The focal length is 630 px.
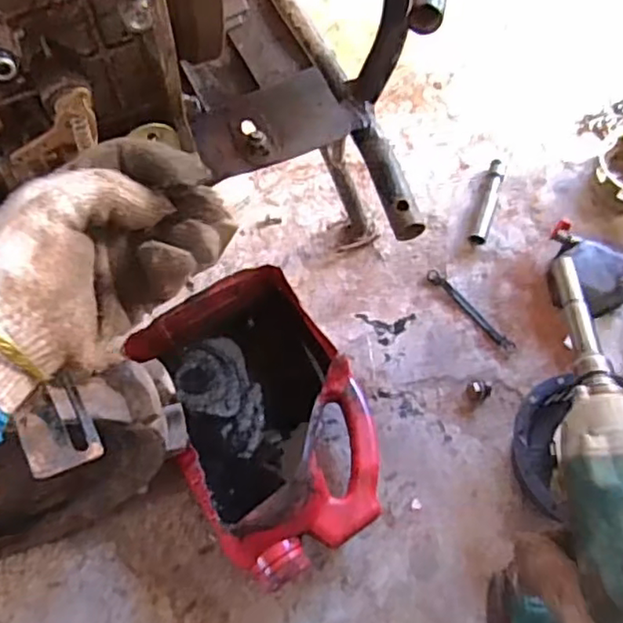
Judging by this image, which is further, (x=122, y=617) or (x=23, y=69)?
(x=122, y=617)

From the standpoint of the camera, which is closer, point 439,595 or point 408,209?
point 408,209

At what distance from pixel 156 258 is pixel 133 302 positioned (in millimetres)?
51

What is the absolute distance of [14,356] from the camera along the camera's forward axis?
280 millimetres

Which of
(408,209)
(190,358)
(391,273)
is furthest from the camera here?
(391,273)

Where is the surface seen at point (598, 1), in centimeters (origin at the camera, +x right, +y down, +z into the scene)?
(46.3, -49.9, 101.9)

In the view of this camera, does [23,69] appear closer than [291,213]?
Yes

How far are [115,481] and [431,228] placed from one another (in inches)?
19.22

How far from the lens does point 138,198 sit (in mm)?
301

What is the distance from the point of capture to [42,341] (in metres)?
0.29

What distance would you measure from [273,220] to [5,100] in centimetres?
51.9

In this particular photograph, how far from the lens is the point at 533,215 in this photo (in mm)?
830

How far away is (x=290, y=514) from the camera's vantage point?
58.9 centimetres

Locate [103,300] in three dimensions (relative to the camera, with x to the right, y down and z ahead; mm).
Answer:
(-102, -6, 310)

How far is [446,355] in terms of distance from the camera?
2.451 ft

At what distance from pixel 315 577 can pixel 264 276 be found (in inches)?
12.78

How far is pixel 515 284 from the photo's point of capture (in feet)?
2.56

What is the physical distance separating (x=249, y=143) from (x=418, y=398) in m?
0.40

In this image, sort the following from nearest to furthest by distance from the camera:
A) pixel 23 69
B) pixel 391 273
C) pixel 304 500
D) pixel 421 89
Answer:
pixel 23 69 < pixel 304 500 < pixel 391 273 < pixel 421 89

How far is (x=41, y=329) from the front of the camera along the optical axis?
284 mm

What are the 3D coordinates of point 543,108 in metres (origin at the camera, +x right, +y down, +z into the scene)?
(0.332, -0.290, 0.903)

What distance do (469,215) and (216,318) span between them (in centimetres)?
35.5

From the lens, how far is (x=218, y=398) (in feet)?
2.30
